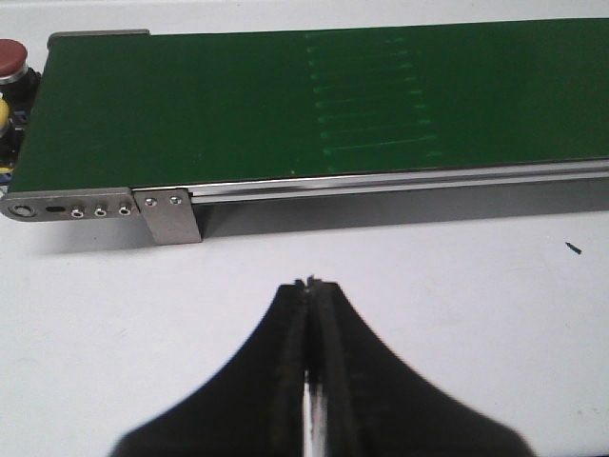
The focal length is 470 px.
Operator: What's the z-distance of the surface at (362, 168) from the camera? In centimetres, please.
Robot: about 31.1 cm
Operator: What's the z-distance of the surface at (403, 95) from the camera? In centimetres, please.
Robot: about 34.9 cm
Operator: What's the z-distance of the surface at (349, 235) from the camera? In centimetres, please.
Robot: about 36.4 cm
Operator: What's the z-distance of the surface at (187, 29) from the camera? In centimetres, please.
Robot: about 48.8 cm
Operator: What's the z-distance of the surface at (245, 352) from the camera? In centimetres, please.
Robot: about 8.5 cm
